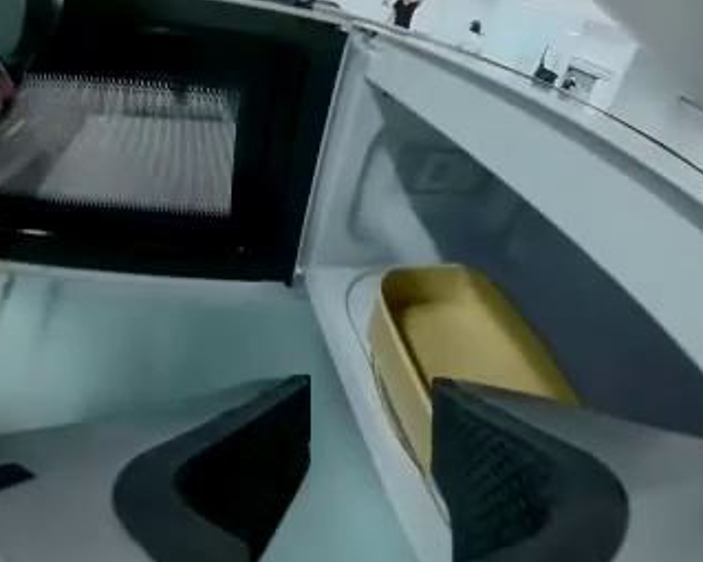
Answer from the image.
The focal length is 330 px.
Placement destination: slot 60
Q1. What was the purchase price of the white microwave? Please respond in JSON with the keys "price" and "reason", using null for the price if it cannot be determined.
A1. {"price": null, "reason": "The purchase price cannot be determined from the photo."}

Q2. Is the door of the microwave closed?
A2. No, it is open.

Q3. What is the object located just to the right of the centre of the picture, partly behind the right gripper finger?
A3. A yellow rectangular tub

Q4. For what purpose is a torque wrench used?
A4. A torque wrench is used to tighten fasteners to a specified torque.

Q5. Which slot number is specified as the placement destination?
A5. Slot 60

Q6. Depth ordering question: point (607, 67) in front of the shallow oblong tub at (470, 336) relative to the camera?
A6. No.

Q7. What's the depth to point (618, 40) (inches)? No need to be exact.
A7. About 130 inches.

